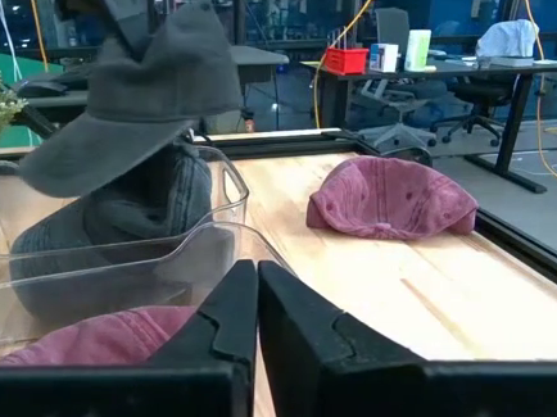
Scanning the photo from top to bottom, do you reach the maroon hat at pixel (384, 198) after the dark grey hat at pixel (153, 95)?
yes

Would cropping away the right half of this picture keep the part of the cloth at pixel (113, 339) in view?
yes

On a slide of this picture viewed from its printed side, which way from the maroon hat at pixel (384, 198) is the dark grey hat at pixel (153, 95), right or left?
left

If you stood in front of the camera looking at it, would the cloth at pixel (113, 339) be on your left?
no

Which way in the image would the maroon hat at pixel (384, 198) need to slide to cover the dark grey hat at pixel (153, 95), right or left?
left

